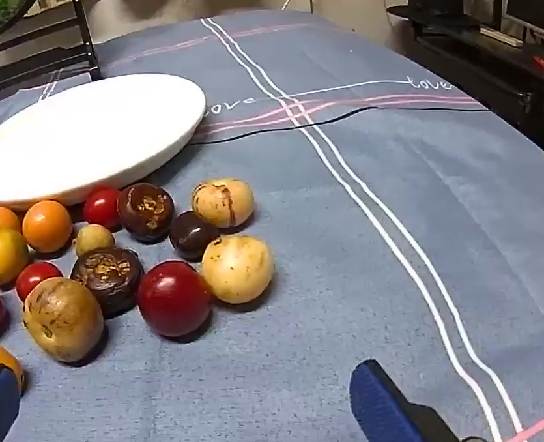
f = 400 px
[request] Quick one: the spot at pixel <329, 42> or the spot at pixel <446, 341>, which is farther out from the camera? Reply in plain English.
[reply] Looking at the spot at pixel <446, 341> and the spot at pixel <329, 42>, the one further back is the spot at pixel <329, 42>.
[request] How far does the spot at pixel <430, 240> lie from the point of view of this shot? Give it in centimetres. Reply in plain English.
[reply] In this image, the depth of the spot at pixel <430, 240> is roughly 24.7 centimetres.
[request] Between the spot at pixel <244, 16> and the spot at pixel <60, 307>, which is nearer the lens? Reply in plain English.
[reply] In the depth comparison of the spot at pixel <60, 307> and the spot at pixel <244, 16>, the closer one is the spot at pixel <60, 307>.
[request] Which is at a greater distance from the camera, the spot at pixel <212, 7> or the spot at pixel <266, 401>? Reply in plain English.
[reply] Ranking the spot at pixel <212, 7> and the spot at pixel <266, 401> by depth, the farther comes out as the spot at pixel <212, 7>.
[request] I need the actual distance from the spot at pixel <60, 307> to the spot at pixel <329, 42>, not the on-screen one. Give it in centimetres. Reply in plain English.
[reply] Going straight from the spot at pixel <60, 307> to the spot at pixel <329, 42> covers 54.6 centimetres.
